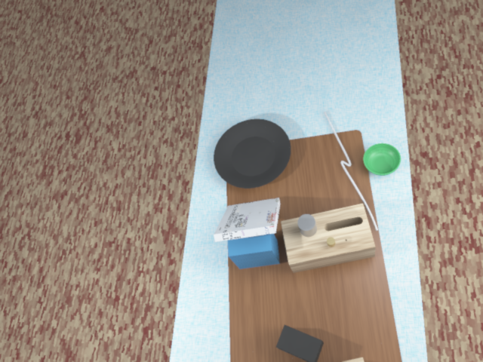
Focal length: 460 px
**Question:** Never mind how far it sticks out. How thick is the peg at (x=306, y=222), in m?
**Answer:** 0.041

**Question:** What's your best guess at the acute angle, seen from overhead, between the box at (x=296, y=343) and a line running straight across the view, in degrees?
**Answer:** 24

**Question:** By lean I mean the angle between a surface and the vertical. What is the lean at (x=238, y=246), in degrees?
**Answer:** 90

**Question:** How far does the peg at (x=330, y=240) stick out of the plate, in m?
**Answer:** 0.018

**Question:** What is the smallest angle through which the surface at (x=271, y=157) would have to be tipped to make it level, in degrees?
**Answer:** 2

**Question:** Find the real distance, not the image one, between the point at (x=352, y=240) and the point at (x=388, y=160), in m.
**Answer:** 0.270

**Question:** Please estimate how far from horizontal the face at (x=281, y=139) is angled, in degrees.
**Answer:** 28

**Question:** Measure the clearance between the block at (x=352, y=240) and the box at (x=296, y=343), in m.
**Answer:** 0.130

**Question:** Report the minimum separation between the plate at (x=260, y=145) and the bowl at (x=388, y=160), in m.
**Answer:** 0.192

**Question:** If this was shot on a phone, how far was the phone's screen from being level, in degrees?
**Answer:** 29

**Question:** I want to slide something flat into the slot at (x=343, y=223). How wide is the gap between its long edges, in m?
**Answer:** 0.020

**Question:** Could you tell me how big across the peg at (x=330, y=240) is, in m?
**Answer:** 0.019

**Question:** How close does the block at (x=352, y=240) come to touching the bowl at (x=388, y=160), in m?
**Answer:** 0.106

